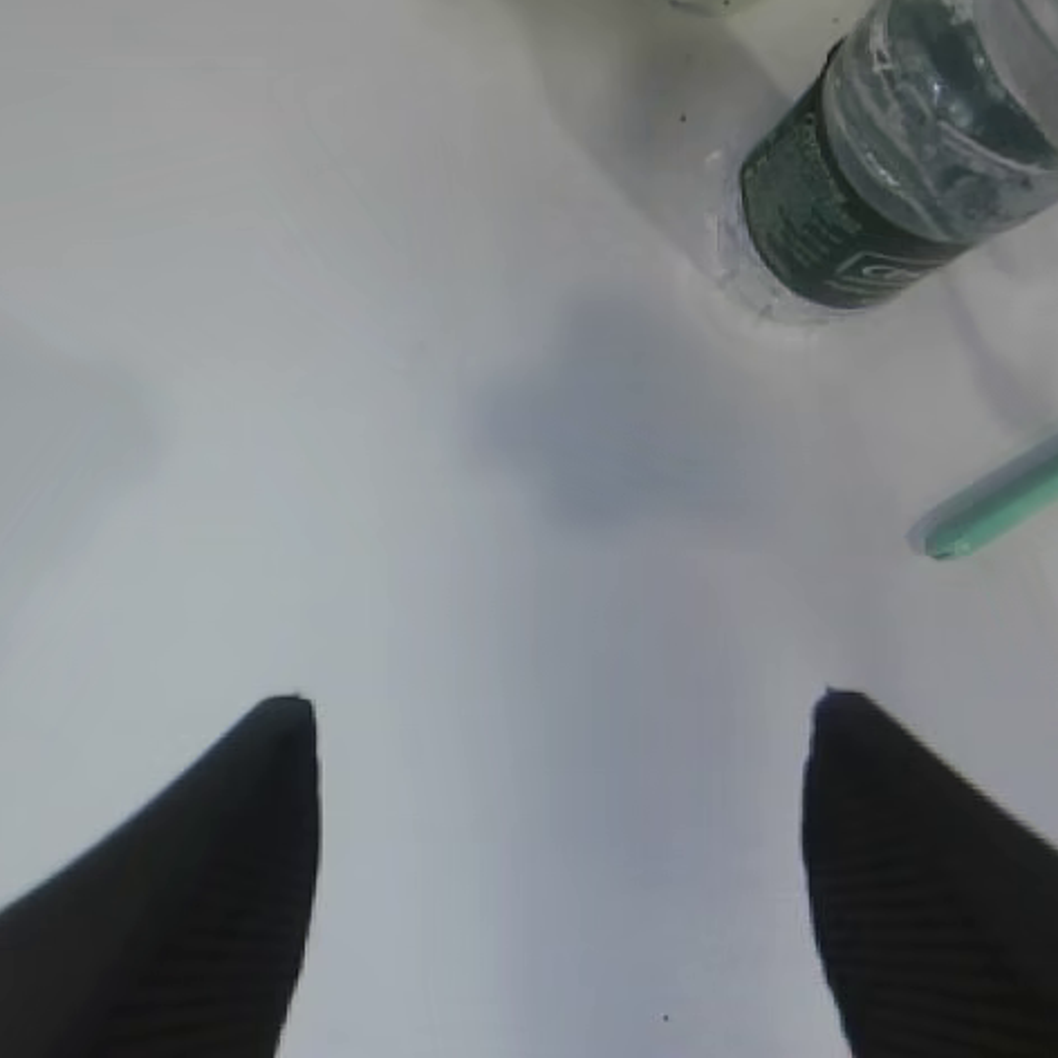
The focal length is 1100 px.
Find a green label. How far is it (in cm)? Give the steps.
Location: (819, 234)
Edges: (764, 141), (898, 292)
Size in the image = √((898 − 764)² + (292 − 141)²) = 202 px
Real size ≈ 5.3 cm
Depth = focal length × real size ÷ size in the image = 1100 × 5.3 ÷ 202 = 28.9 cm
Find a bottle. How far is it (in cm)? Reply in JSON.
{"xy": [973, 99], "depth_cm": 22.1}
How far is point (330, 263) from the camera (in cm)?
31.3
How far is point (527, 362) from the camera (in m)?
0.319
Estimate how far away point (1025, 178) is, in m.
0.230
